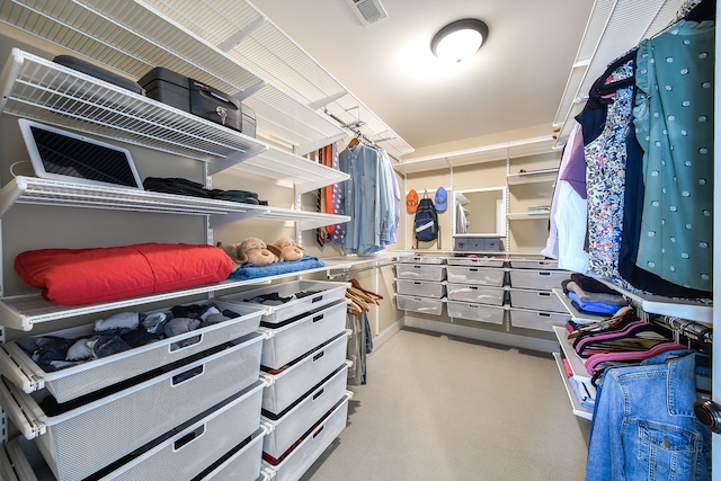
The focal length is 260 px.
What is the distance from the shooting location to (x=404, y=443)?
5.28 ft

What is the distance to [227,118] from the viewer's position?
1049mm

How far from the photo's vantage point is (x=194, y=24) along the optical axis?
45.5 inches

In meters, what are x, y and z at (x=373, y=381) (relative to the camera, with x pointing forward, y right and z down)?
(2.31, 0.12, 1.26)

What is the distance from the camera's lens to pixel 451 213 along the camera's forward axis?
339 centimetres

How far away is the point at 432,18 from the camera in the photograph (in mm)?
1469

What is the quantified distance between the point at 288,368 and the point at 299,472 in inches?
22.4

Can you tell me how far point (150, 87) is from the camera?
0.90 m

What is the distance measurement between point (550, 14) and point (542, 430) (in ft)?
8.34

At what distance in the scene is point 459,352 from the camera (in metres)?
2.87

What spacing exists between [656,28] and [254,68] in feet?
6.30

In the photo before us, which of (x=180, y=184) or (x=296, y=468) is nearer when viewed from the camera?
(x=180, y=184)

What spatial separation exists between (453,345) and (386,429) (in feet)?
5.32

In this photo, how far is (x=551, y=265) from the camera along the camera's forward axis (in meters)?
2.51

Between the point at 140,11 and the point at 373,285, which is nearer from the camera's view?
the point at 140,11

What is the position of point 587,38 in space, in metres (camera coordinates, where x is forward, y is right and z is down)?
(1.20, 1.06, -0.94)

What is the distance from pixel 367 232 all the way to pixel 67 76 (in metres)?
1.73

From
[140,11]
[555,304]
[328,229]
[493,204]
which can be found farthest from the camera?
[493,204]

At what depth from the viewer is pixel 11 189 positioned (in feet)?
2.04

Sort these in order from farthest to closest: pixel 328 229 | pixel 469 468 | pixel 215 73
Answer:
pixel 328 229
pixel 469 468
pixel 215 73

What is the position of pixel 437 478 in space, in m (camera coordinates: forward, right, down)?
(1.37, 0.41, 1.27)

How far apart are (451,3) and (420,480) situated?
8.33 ft
